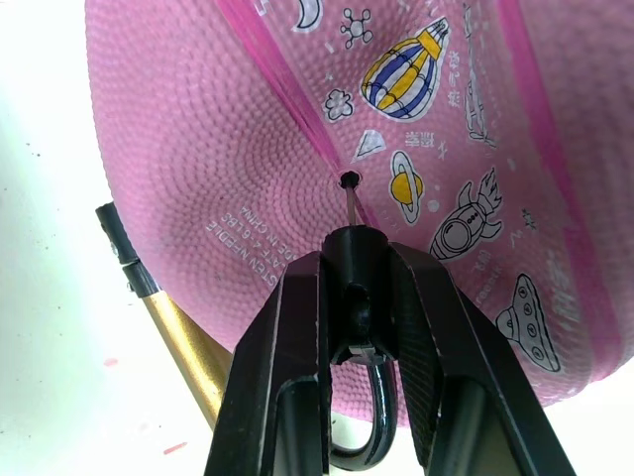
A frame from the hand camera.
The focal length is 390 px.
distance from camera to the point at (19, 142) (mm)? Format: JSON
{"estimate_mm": 157}
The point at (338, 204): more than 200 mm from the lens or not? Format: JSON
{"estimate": false}
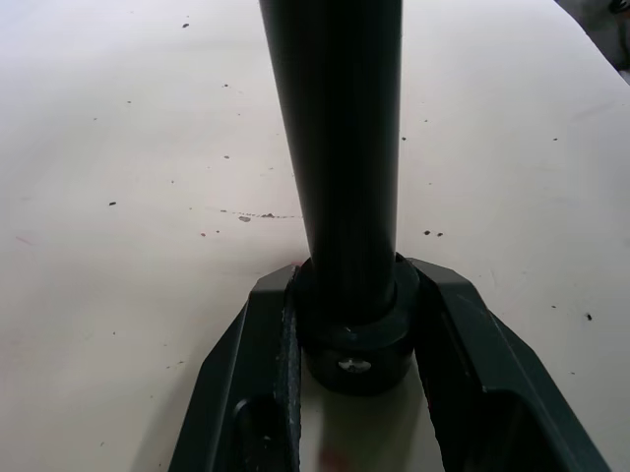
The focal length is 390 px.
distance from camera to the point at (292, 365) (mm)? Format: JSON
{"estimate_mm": 68}
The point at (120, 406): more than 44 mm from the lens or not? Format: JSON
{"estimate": true}
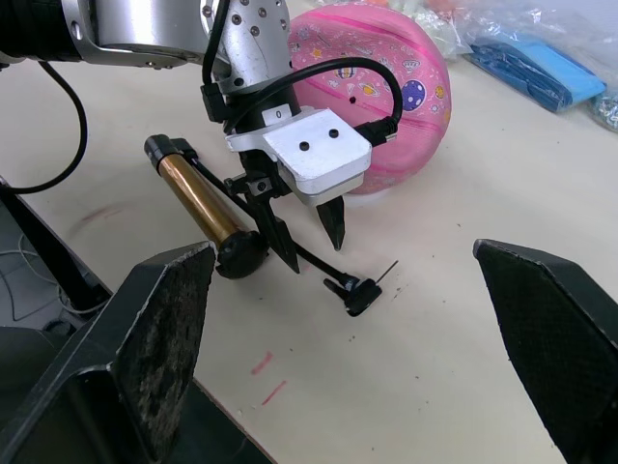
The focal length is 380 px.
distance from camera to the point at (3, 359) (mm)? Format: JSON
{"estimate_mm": 350}
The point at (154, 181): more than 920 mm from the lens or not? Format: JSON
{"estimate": false}
